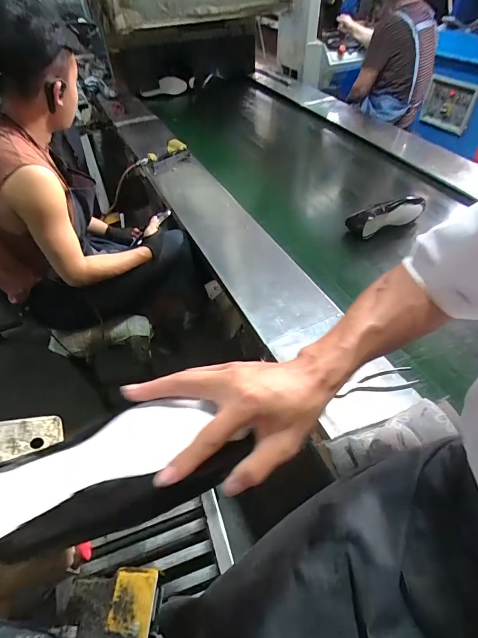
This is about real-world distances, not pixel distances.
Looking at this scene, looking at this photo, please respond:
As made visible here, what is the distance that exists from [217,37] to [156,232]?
199.1 centimetres

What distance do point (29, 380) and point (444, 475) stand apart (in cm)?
220.0

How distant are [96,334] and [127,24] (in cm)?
159.6

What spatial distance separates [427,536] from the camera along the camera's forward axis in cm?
43.7

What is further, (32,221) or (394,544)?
(32,221)

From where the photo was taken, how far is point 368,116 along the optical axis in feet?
6.524

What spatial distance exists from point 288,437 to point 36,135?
0.937 m

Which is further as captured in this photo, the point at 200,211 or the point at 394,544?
the point at 200,211

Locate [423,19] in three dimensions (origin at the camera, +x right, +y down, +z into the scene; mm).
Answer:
(1041, -1693, 1972)

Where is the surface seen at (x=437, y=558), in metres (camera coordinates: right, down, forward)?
(0.242, 0.291, 0.425)

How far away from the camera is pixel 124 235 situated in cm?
127.1

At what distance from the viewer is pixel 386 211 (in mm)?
1133

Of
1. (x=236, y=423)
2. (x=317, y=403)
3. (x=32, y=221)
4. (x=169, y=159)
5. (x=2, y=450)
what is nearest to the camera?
(x=236, y=423)

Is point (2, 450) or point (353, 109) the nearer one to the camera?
point (2, 450)

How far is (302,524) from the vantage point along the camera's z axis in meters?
0.503

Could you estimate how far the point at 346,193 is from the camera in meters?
1.726

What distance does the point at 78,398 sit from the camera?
2.240m

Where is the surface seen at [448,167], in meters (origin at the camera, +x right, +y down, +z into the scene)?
(0.868, -0.627, 1.442)

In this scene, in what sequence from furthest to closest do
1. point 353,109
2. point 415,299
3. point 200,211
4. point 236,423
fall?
point 353,109, point 200,211, point 415,299, point 236,423

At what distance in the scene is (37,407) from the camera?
2.152 meters

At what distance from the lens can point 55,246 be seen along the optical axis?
90.3 centimetres

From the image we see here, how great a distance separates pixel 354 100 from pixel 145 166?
4.854 feet

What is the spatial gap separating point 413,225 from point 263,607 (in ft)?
3.821
